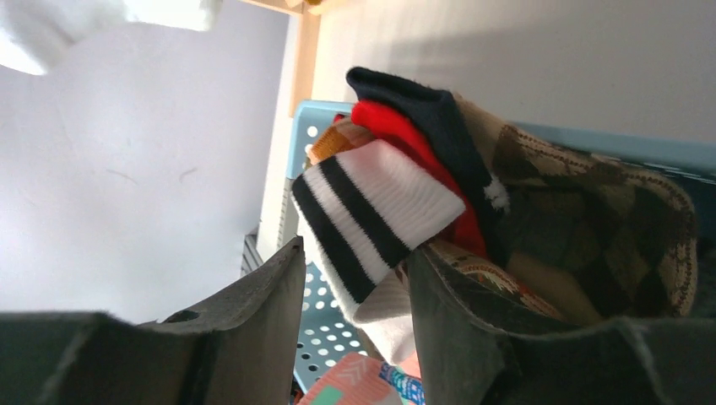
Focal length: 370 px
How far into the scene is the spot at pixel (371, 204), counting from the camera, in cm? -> 14.0 centimeters
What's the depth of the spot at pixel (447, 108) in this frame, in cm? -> 11.6 centimeters
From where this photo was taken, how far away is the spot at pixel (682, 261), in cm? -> 10.3 centimeters
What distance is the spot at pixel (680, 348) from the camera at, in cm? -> 3.2 centimeters
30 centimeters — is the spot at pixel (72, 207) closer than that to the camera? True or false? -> false
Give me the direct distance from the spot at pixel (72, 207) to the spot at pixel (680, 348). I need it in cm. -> 70.3 centimeters
